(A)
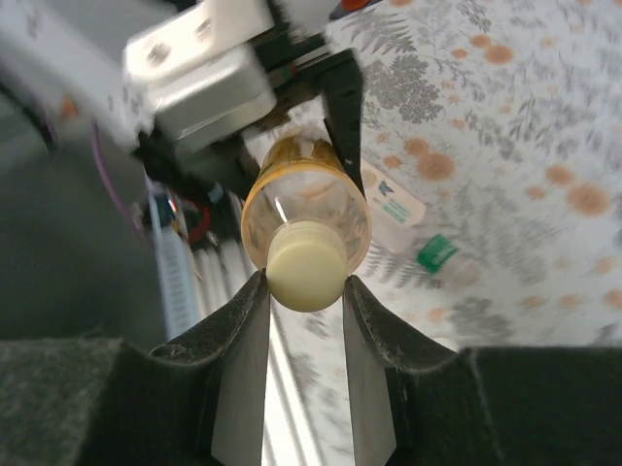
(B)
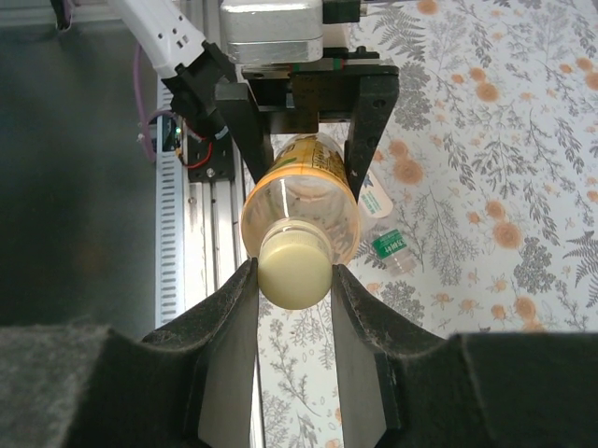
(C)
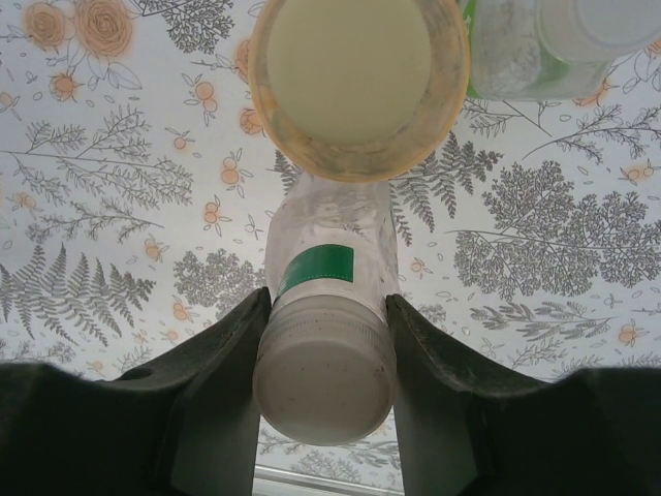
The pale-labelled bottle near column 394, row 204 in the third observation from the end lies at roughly 41.4 cm from the camera.
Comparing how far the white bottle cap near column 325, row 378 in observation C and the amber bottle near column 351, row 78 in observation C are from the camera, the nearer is the amber bottle.
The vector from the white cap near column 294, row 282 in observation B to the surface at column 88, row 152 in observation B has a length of 56.3 cm.
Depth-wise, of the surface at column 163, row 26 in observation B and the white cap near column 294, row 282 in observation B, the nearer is the white cap near column 294, row 282 in observation B.
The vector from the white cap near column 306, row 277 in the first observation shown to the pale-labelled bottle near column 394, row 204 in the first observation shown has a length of 29.6 cm.
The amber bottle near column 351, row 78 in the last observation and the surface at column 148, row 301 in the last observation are 33.0 cm apart.
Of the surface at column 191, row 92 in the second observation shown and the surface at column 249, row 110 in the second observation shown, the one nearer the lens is the surface at column 249, row 110 in the second observation shown.
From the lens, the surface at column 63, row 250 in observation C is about 33.9 cm away.
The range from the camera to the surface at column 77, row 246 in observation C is 33.6 cm.
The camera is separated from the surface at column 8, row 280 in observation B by 50.2 cm.
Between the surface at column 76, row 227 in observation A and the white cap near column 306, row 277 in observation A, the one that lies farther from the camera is the surface at column 76, row 227 in observation A.
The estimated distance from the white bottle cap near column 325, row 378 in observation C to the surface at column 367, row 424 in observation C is 2.0 cm.
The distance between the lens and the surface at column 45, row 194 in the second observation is 54.9 cm.
